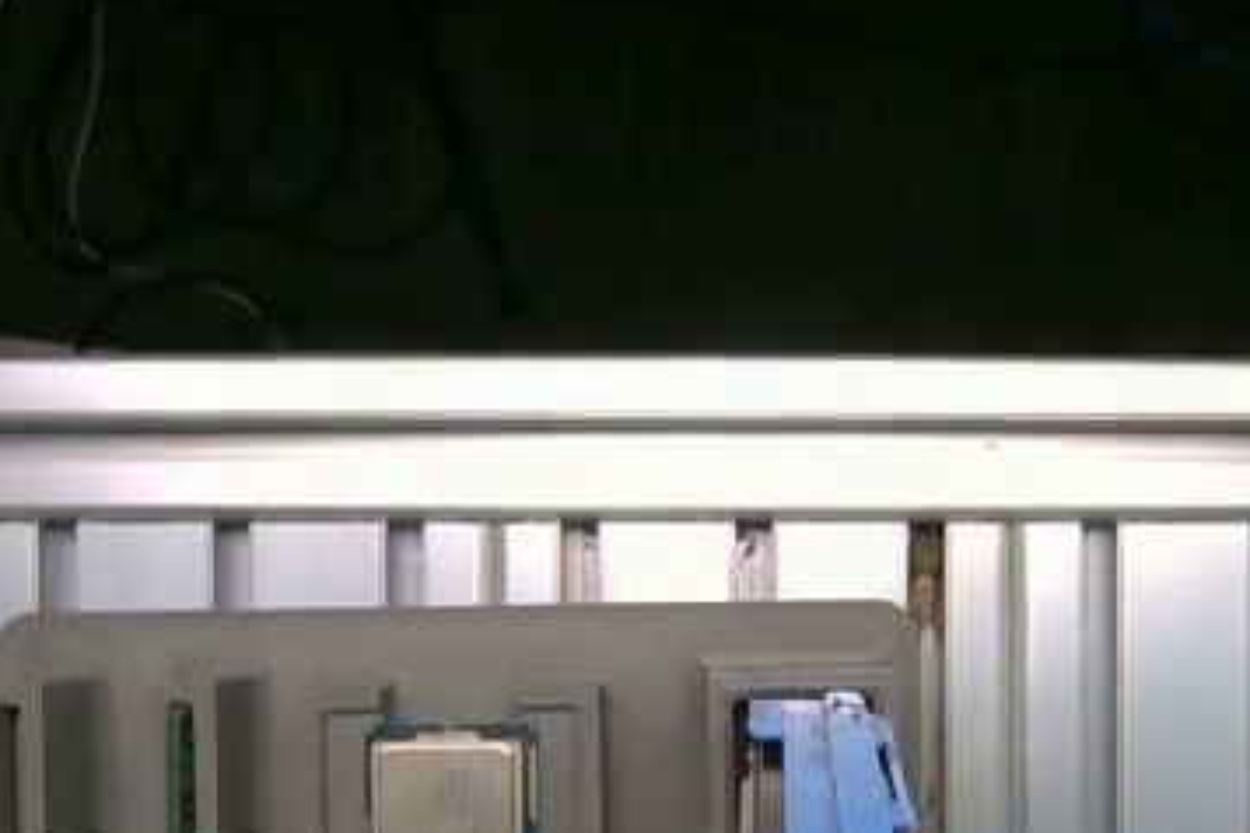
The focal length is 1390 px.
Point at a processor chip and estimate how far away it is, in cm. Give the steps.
Location: (449, 792)
Endpoints: (369, 812), (530, 812)
Span in the image = 530 - 369 = 161 px
Actual span ≈ 3.5 cm
Depth = focal length * actual span / span in the image = 1390 * 3.5 / 161 = 30.2 cm
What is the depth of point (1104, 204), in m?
1.152
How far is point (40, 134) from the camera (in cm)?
113.8
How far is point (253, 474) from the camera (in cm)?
31.6
